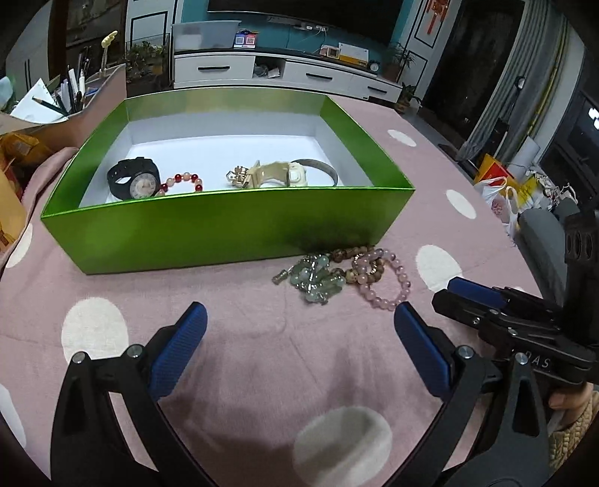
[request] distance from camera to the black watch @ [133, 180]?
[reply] I'd estimate 0.161 m.
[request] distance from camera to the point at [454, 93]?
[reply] I'd estimate 1.905 m.
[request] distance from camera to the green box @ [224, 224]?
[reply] I'd estimate 0.135 m.
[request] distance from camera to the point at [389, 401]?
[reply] I'd estimate 0.126 m.
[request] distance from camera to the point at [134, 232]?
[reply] I'd estimate 0.115 m.
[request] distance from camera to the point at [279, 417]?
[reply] I'd estimate 0.111 m.
